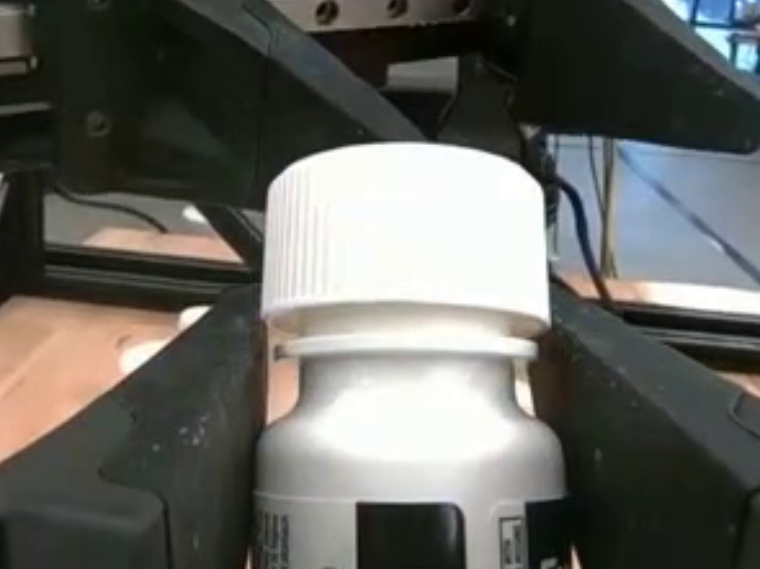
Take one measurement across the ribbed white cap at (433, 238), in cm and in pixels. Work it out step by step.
Real span ≈ 3.0 cm
Edges: (267, 234), (545, 241)
Apparent span = √((545 - 267)² + (241 - 234)²) = 278 px
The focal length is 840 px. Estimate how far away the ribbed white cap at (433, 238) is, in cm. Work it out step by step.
Depth = focal length × real span / apparent span = 840 × 3.0 / 278 = 9.1 cm
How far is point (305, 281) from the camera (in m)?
0.086
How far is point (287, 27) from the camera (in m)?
0.139
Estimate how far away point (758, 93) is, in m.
0.164
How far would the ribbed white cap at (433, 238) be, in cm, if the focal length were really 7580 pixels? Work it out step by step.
Depth = focal length × real span / apparent span = 7580 × 3.0 / 278 = 81.8 cm
